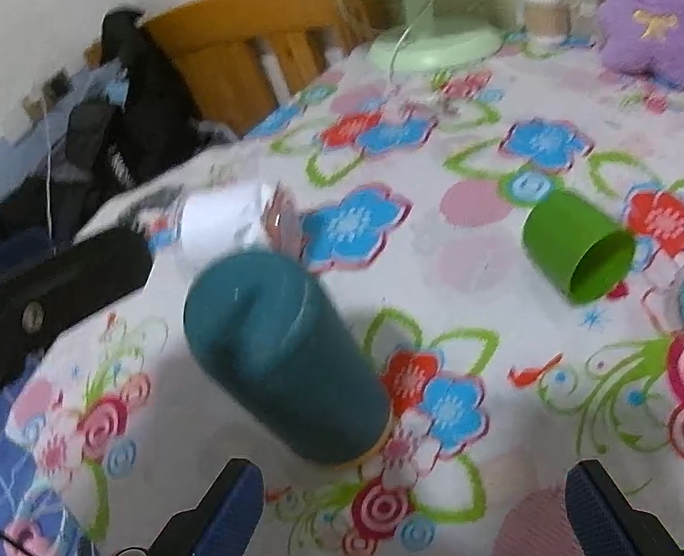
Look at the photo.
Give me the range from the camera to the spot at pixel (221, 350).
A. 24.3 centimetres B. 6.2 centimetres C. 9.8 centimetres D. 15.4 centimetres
D
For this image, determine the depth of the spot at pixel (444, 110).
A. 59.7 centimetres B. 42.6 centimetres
B
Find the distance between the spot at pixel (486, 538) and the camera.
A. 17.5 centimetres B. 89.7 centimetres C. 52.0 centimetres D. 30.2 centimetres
A
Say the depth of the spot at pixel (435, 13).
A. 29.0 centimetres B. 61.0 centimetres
B
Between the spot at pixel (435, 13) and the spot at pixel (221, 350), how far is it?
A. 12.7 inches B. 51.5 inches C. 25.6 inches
C
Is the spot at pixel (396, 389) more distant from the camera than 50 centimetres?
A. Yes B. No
B
